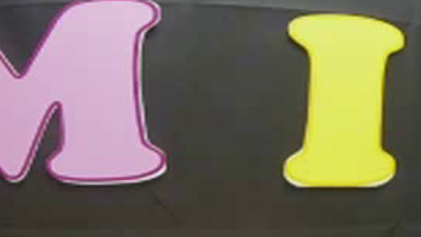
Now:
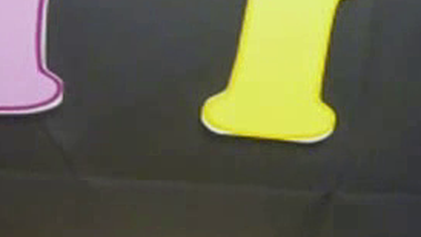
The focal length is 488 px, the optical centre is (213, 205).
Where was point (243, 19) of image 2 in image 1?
[309, 84]
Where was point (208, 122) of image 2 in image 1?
[290, 177]
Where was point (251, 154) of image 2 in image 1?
[327, 199]
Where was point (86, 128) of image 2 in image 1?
[187, 190]
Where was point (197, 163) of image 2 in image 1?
[283, 211]
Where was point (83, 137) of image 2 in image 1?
[185, 197]
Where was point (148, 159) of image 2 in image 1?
[242, 211]
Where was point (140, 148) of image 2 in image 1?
[235, 202]
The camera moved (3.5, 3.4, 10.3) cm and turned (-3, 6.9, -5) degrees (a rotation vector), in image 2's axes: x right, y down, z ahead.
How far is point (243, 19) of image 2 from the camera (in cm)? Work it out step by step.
In image 1: (309, 84)
Lens distortion: too large to triangulate
Depth ≈ 51.5 cm
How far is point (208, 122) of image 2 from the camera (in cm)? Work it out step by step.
In image 1: (290, 177)
Lens distortion: too large to triangulate
Depth ≈ 54.8 cm
